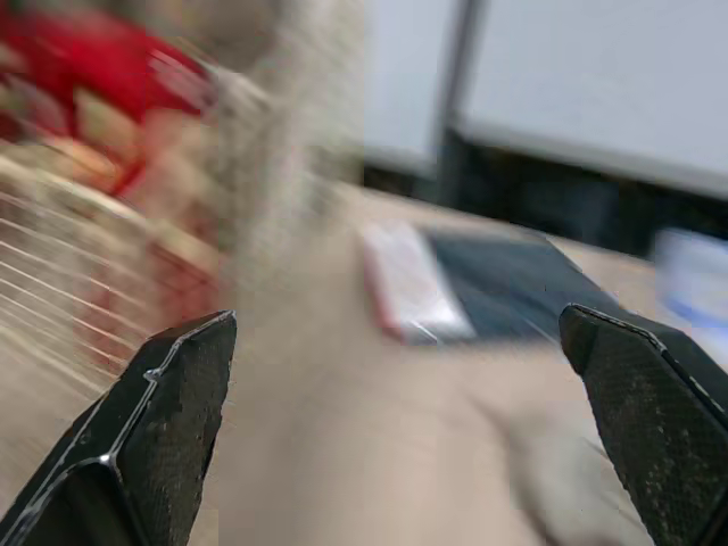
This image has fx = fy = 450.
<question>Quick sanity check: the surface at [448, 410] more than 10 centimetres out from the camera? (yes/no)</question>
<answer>Yes</answer>
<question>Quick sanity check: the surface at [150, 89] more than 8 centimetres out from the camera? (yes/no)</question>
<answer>Yes</answer>
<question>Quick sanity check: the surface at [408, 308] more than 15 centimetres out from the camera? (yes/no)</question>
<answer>Yes</answer>
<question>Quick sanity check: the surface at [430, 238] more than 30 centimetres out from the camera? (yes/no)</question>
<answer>Yes</answer>
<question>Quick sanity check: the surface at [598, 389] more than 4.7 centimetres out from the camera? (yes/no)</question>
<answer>Yes</answer>
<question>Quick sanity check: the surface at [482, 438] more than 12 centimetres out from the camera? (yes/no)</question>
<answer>Yes</answer>
